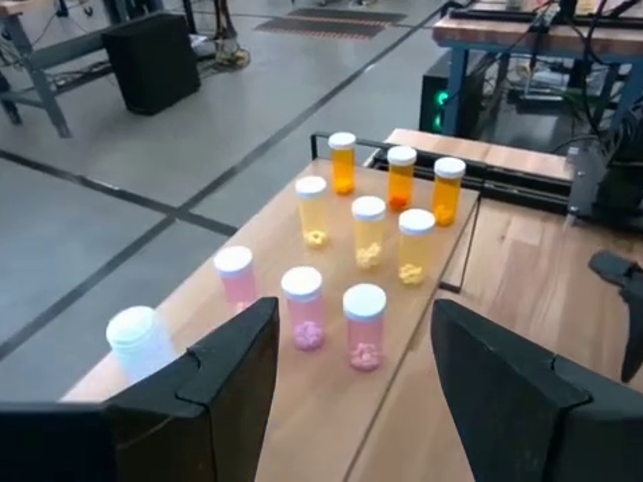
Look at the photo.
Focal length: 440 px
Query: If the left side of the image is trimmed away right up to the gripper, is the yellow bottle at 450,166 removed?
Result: No.
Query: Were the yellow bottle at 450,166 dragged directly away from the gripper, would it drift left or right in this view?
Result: Right.
